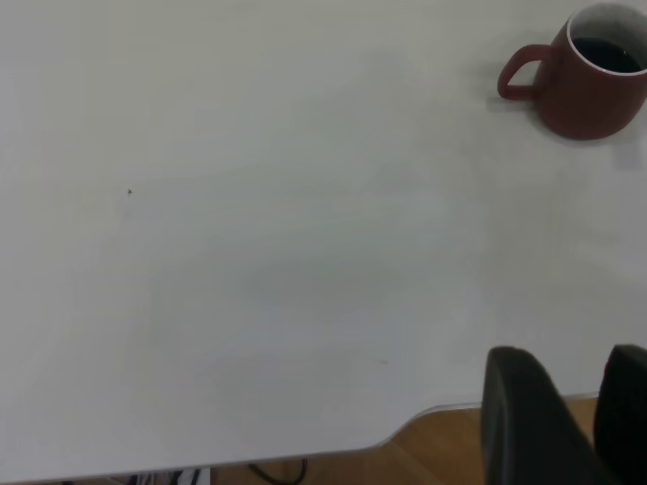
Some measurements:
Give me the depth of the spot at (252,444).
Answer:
Measured from the camera, the spot at (252,444) is 448 millimeters away.
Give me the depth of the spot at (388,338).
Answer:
Measured from the camera, the spot at (388,338) is 480 millimeters away.
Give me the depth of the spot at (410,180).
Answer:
Measured from the camera, the spot at (410,180) is 540 millimeters away.
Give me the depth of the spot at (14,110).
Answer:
Measured from the camera, the spot at (14,110) is 576 millimeters away.
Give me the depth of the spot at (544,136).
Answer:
Measured from the camera, the spot at (544,136) is 557 millimeters away.
